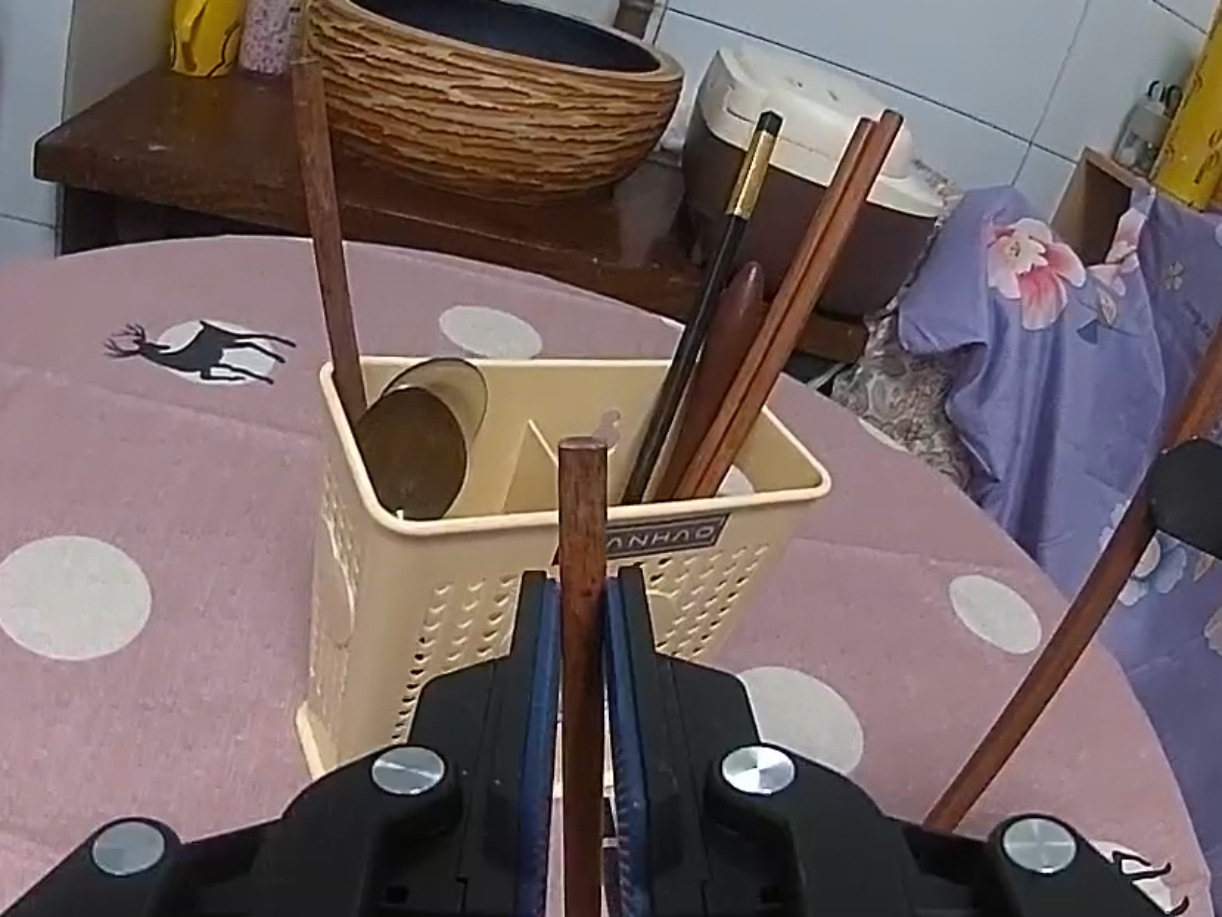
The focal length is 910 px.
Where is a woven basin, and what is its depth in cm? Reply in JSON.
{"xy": [470, 92], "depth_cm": 72.6}
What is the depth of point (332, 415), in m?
0.225
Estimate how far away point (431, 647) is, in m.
0.228
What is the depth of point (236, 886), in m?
0.067
